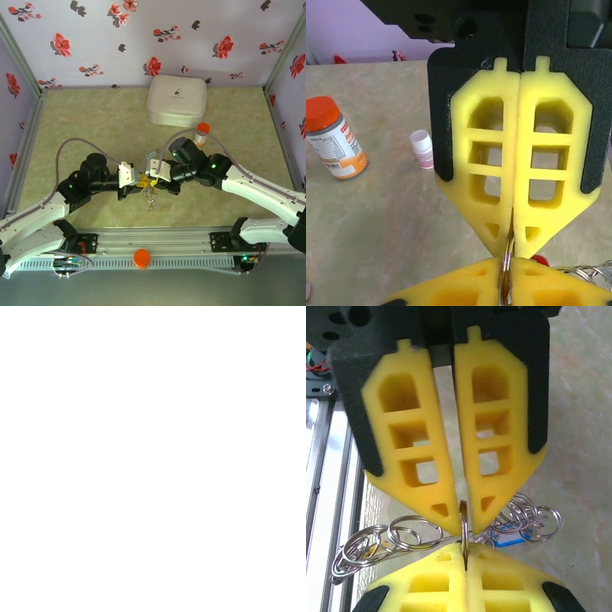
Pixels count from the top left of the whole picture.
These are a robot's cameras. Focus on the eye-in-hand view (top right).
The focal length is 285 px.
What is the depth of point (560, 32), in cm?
7.3
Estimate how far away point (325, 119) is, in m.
0.342
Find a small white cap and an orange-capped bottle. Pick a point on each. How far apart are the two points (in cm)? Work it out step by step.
Small white cap: at (422, 148), depth ≈ 38.2 cm
Orange-capped bottle: at (331, 136), depth ≈ 35.5 cm
Offset across the image ≈ 10.8 cm
Depth offset = 38.2 − 35.5 = 2.7 cm
Straight-line distance = √(offset across the image² + depth offset²) = √(10.8² + 2.7²) = 11.1 cm
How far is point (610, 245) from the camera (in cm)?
29.7
